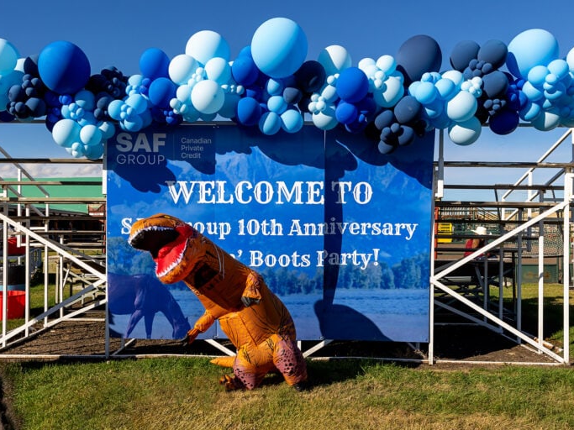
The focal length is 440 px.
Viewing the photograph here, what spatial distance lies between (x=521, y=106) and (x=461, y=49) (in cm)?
99

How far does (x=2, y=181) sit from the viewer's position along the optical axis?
20.5ft

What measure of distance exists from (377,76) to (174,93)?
2404 mm

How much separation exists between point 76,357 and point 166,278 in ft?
9.60

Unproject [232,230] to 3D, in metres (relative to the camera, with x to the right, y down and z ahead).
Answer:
(-0.72, 0.20, 5.82)

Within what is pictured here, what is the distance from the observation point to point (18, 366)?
5.68 metres

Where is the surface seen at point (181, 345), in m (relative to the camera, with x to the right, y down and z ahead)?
(-1.58, 1.96, 6.67)

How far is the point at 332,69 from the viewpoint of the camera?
17.3 ft

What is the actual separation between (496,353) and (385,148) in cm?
360

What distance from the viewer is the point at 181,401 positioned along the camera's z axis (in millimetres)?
4694

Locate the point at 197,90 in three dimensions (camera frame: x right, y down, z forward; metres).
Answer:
(-1.00, -1.40, 5.00)

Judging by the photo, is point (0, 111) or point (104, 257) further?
point (104, 257)

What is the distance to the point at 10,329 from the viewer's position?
7679 mm

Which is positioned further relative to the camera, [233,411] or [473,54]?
[473,54]

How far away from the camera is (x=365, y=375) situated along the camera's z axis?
5415mm

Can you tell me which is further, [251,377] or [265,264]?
[265,264]

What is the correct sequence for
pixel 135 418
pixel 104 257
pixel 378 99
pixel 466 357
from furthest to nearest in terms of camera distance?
pixel 104 257 → pixel 466 357 → pixel 378 99 → pixel 135 418

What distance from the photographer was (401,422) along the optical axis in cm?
433

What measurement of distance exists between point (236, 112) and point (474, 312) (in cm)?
716

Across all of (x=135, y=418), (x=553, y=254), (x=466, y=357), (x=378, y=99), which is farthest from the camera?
(x=553, y=254)

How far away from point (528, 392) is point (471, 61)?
3875mm

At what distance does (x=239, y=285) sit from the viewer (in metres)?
4.69

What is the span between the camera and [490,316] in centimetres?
583
